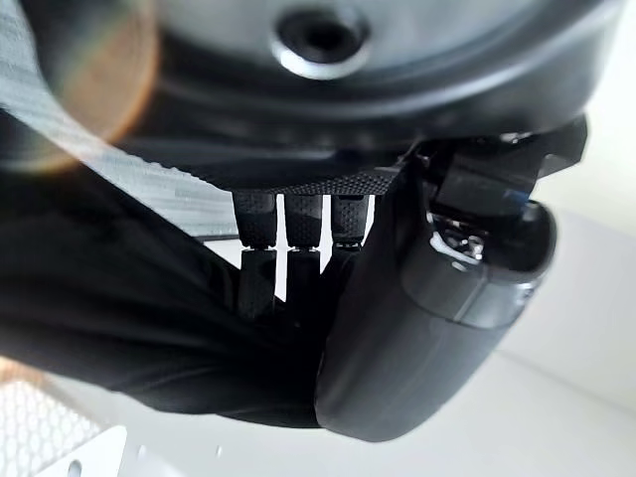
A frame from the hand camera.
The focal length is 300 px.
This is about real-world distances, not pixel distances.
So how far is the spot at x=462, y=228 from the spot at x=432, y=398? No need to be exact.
5 cm

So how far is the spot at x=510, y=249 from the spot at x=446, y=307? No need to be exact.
2 cm

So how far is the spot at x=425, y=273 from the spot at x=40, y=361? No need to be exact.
13 cm

